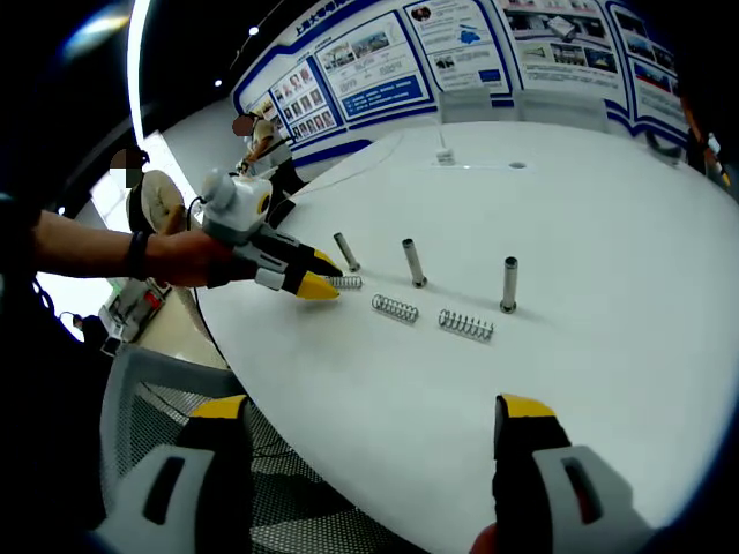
deeper of the spot at pixel column 307, row 316 and the spot at pixel column 375, row 117: The spot at pixel column 375, row 117
depth reading for the spot at pixel column 348, row 113: 235 cm
the spot at pixel column 184, row 255 depth (from camera): 21 cm
closer to viewer the spot at pixel column 199, row 192 vs the spot at pixel column 209, row 219: The spot at pixel column 209, row 219
3D dist the spot at pixel column 307, row 316 to the spot at pixel column 530, row 126: 99 cm
